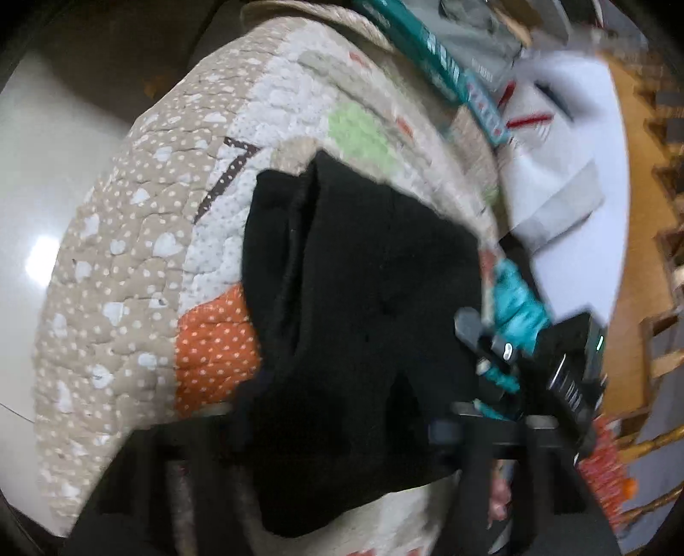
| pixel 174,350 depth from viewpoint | 9.5 centimeters |
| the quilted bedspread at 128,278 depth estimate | 9.2 centimeters |
